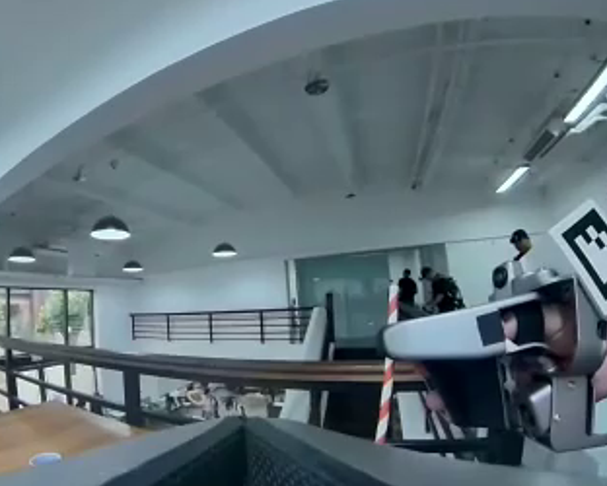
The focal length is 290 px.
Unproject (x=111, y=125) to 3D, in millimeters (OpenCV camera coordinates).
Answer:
(-953, -641, 1273)

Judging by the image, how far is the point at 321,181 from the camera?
602.4 cm

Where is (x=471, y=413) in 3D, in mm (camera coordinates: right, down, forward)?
(137, 127, 200)

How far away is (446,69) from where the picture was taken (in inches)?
112.75

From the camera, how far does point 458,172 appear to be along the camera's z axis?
5.703 metres

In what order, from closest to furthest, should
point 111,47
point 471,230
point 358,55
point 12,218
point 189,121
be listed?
point 111,47 < point 358,55 < point 189,121 < point 12,218 < point 471,230

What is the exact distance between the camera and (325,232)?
6.635 meters

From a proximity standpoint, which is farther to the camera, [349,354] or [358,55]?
[349,354]

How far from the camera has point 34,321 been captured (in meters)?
4.629

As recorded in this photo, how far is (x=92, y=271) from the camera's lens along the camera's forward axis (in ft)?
17.433

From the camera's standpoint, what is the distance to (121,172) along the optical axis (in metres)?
4.230

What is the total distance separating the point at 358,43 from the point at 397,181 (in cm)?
396.5

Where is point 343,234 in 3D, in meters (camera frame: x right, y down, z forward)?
(0.880, -0.197, 6.583)

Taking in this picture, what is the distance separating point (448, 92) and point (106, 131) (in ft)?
11.443

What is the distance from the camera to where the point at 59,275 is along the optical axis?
4.802 metres

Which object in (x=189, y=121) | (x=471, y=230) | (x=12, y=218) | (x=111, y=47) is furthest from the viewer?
(x=471, y=230)

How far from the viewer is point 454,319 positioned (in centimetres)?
17.8

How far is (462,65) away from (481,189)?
410.6cm

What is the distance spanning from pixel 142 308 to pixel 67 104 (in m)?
6.738

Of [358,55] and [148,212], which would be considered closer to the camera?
[358,55]

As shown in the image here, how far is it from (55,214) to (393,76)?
6.409 meters

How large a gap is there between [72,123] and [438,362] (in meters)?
1.744

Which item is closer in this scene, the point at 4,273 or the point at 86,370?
the point at 4,273
